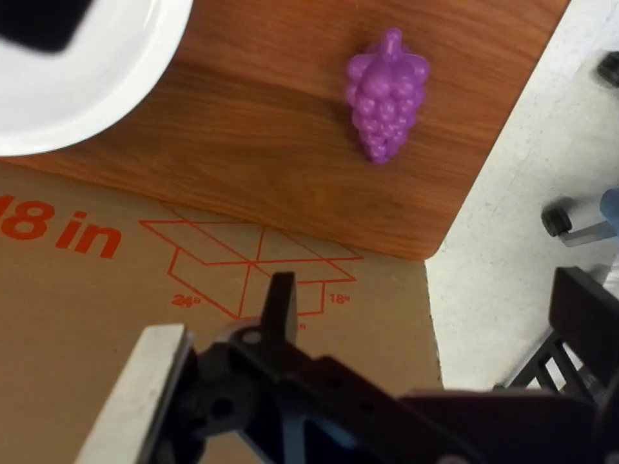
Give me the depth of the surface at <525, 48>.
about 25.7 centimetres

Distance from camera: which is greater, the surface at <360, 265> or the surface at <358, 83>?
the surface at <360, 265>

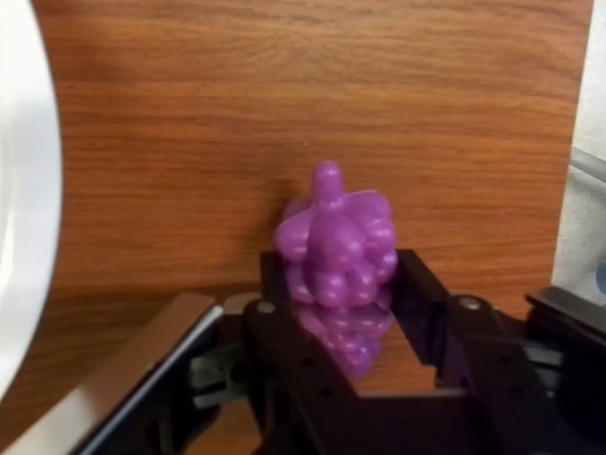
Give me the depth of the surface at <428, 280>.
about 14.9 centimetres

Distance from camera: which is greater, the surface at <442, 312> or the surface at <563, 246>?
the surface at <563, 246>

